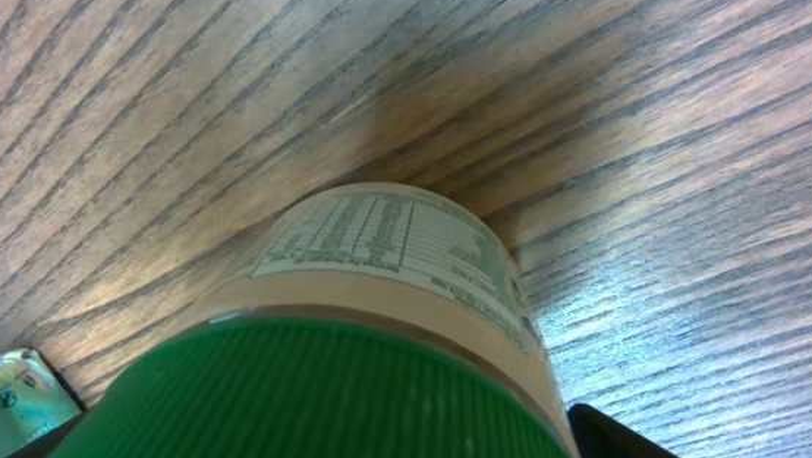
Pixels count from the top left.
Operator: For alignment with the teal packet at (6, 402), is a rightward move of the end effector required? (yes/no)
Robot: no
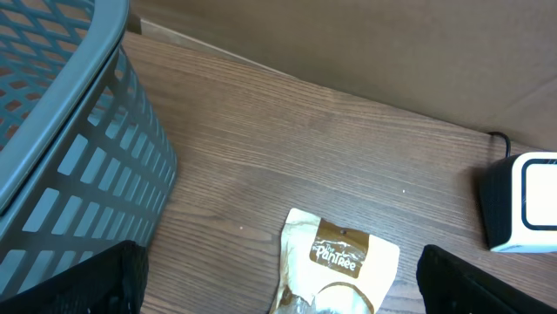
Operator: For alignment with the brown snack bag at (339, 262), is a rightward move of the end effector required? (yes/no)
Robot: yes
